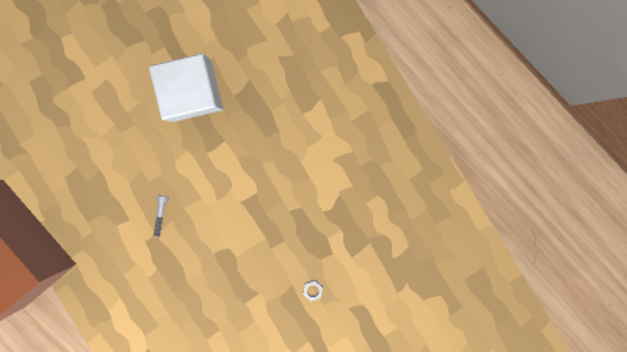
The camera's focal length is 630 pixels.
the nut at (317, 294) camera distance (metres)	0.458
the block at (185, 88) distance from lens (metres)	0.419
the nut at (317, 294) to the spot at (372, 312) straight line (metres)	0.043
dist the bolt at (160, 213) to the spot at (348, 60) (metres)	0.174
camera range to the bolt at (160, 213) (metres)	0.454
